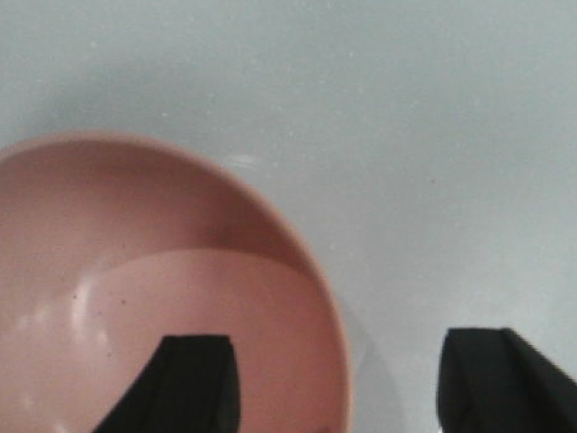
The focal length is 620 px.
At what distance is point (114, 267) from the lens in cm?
21.8

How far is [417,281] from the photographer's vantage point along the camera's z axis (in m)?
0.214

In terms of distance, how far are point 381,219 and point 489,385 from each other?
12.3cm

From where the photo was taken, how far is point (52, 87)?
0.230 meters

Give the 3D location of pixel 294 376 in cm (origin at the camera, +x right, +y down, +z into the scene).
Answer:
(0.2, 5.3, 20.4)

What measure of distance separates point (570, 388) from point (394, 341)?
5.19 inches

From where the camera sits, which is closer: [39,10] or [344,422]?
[344,422]

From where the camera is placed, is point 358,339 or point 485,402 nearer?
point 485,402

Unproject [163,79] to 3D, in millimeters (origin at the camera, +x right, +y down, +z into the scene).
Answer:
(-44, -48, 222)

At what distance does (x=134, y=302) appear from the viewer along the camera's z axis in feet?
0.725

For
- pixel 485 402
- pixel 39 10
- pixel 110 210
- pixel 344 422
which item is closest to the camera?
pixel 485 402

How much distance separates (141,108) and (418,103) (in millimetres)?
98

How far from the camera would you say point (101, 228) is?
8.25 inches

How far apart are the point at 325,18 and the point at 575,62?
0.085 meters

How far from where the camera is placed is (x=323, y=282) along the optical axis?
186 mm

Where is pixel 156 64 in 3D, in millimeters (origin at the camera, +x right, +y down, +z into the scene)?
(-46, -54, 223)

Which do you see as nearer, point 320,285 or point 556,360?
point 320,285

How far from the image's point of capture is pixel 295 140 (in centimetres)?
21.5

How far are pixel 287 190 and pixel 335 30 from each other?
0.058 metres

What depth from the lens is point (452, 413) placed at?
103 millimetres

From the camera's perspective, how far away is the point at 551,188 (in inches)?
8.13

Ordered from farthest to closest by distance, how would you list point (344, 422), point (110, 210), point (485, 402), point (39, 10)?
point (39, 10)
point (110, 210)
point (344, 422)
point (485, 402)

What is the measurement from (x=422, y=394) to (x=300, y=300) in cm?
5.7
